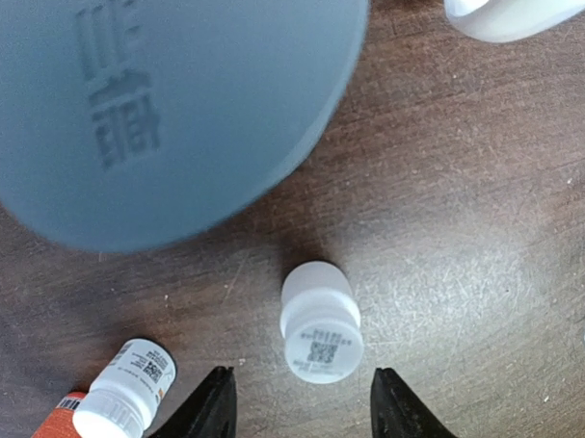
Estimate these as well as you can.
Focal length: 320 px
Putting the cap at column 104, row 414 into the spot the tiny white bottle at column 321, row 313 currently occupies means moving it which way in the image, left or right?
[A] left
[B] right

[B] right

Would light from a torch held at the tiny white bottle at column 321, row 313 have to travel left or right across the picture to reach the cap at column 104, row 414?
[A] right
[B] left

[B] left

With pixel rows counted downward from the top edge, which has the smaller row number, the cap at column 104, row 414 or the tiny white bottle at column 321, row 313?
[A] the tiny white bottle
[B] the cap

[A] the tiny white bottle

